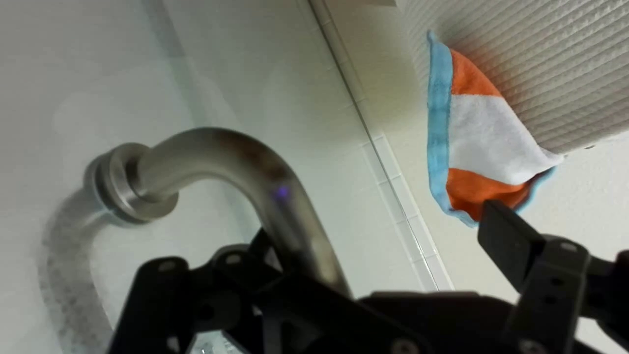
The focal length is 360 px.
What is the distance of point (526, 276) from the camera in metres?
0.129

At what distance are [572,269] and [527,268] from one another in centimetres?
2.5

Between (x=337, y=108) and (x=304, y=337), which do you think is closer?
(x=304, y=337)

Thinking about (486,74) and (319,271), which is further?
(486,74)

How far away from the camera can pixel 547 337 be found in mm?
72

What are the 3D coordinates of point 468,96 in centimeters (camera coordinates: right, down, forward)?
(15.5, -8.3, 36.7)

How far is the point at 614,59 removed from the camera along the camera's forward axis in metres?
0.314

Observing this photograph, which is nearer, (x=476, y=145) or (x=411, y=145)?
(x=476, y=145)

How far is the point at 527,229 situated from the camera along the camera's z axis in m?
0.130

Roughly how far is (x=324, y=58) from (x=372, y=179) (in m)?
0.339

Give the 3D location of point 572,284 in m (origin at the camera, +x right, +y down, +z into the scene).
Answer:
(0.065, 0.027, 0.091)

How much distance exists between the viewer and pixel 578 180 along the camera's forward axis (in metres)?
0.837

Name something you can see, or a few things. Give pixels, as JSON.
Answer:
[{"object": "round collar", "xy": [142, 206]}]

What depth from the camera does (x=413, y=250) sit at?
0.964 metres

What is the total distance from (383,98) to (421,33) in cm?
47.1

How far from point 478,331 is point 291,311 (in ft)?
0.147

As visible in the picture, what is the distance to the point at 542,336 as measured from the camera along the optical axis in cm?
7.2

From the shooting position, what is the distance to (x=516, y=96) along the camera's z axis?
37.6 centimetres
